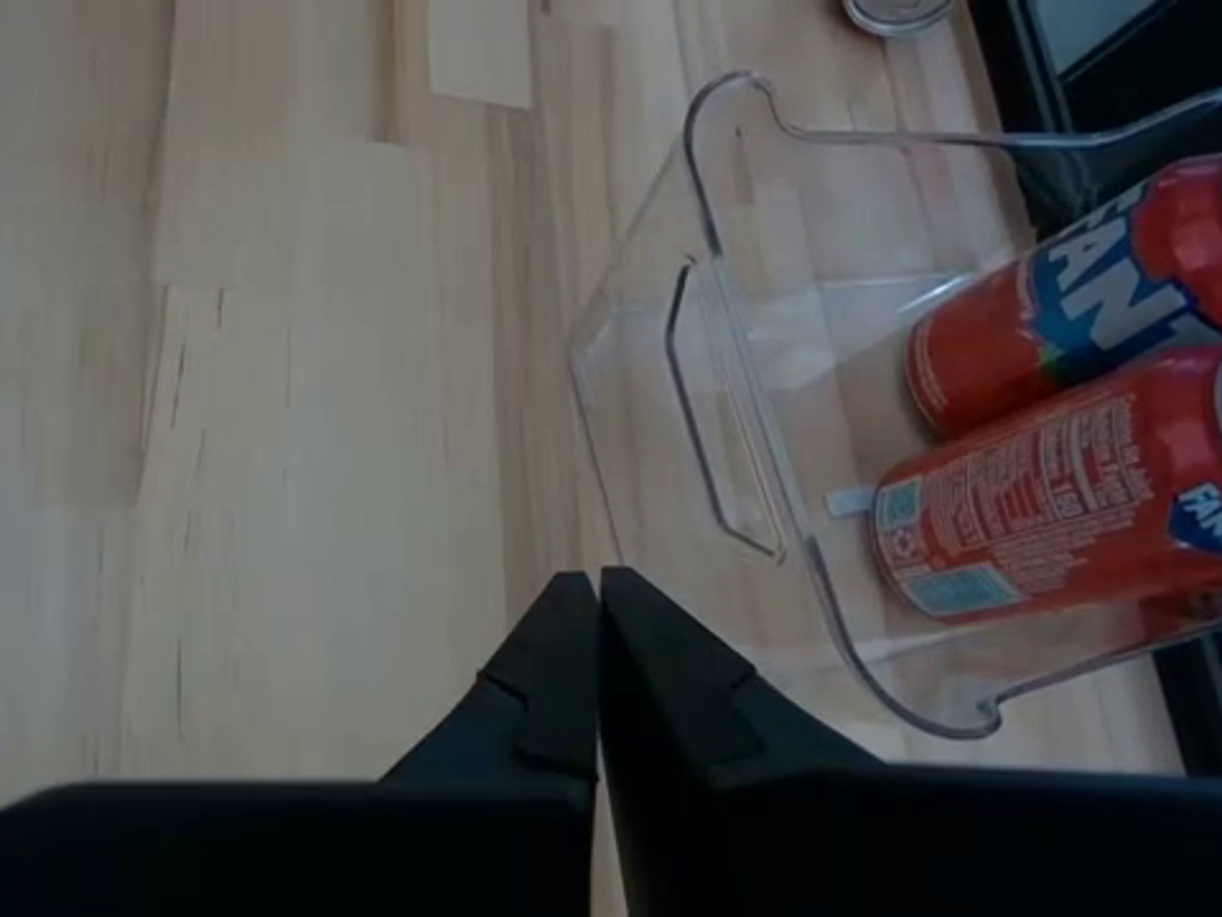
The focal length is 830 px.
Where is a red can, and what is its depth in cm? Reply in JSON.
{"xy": [1116, 497], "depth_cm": 21.6}
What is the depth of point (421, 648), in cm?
25.6
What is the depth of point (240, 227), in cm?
28.0
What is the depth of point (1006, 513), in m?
0.245
